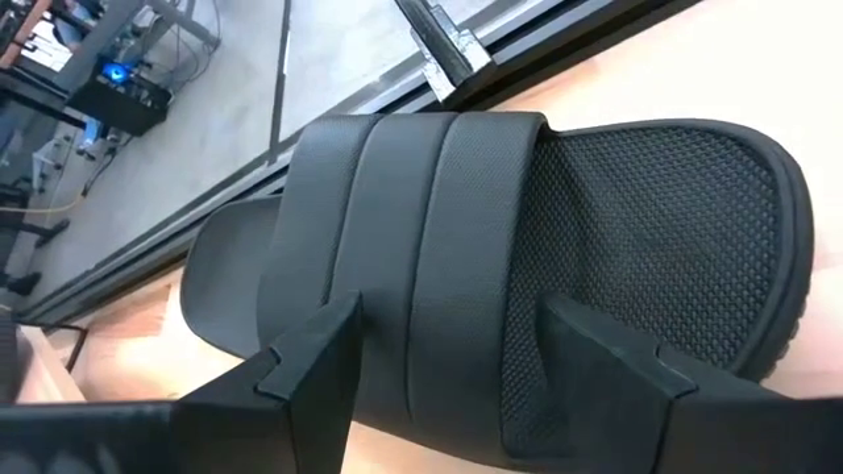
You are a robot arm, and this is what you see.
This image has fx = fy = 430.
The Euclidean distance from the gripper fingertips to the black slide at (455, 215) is 2.4 centimeters.
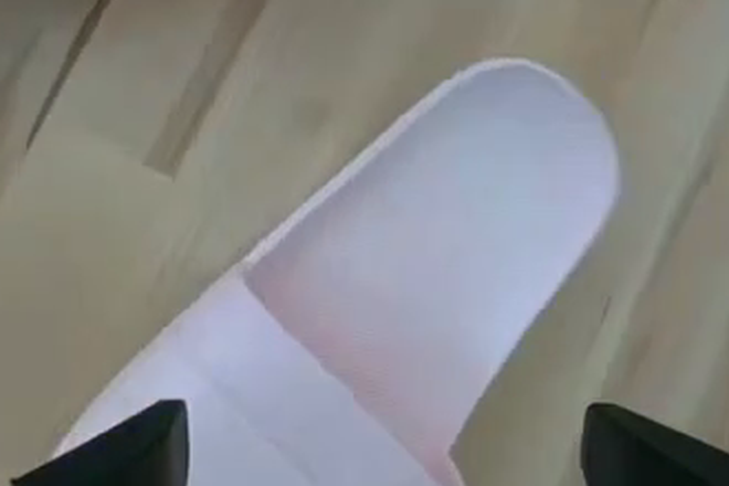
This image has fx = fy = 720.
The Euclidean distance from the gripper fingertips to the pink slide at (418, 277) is 13.5 centimeters.
